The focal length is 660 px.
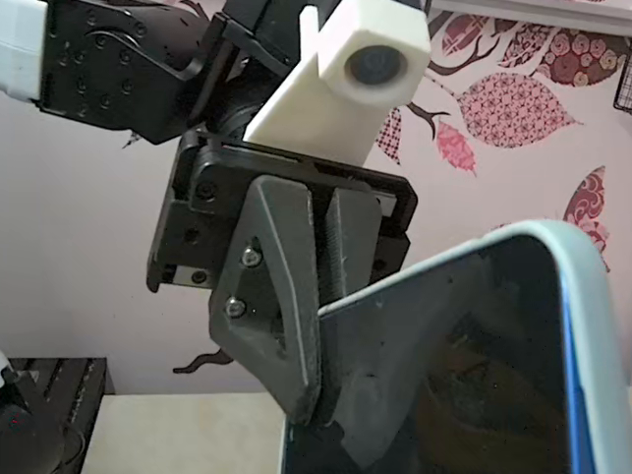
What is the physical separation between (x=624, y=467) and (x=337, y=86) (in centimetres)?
16.4

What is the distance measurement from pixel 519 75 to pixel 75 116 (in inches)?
22.68

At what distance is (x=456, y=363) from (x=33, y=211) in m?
0.716

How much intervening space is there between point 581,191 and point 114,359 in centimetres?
60.8

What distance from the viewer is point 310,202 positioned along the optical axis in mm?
251

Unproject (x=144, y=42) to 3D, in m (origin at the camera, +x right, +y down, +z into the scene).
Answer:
(-0.082, -0.091, 0.336)

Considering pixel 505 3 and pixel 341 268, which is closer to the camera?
pixel 341 268

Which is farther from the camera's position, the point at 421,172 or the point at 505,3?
the point at 421,172

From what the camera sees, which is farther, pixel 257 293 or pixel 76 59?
pixel 76 59

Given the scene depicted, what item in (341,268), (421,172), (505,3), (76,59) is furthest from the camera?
(421,172)

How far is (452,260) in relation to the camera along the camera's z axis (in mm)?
143

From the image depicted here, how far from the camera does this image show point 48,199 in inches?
30.32

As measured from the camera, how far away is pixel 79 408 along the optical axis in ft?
2.456

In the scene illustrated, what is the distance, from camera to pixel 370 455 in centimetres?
17.1

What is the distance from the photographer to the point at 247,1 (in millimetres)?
326

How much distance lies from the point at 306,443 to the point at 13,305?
676 mm

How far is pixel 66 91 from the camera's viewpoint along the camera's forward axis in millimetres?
350

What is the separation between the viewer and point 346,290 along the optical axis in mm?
235

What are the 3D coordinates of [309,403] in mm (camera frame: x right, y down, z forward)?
(0, 46, 209)

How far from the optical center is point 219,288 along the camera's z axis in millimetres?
271

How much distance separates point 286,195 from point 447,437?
129mm

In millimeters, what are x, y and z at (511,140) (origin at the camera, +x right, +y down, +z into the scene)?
(249, -116, 800)

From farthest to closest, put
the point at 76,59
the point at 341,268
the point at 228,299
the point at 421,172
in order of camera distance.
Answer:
the point at 421,172 > the point at 76,59 > the point at 228,299 > the point at 341,268
